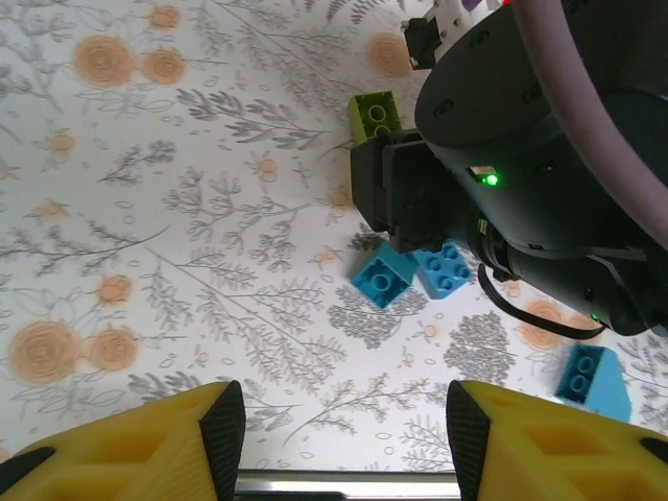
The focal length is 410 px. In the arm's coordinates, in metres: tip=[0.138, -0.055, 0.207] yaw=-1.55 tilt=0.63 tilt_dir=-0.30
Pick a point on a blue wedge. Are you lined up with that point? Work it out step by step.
Blue wedge: pixel (593, 381)
Spot straight below the gripper: (279, 340)
Gap right in the picture ~ 0.225 m
Gap up in the picture ~ -0.035 m
Picture right, in the arm's axes = (cos(yaw), sin(yaw)) = (cos(-1.55), sin(-1.55)) = (0.021, -1.000)
Picture up, in the arm's axes = (-sin(yaw), cos(yaw)) = (1.000, 0.021)
Move = gap right * picture right + gap up * picture up = 0.225 * (0.021, -1.000) + (-0.035) * (1.000, 0.021) = (-0.030, -0.226) m
Goal = tip + move = (0.138, -0.055) + (-0.030, -0.226) = (0.108, -0.281) m
Length of the move = sqrt((-0.030)**2 + (-0.226)**2) = 0.228 m
Lined up (within 0.02 m)? 0.228 >= 0.02, so no
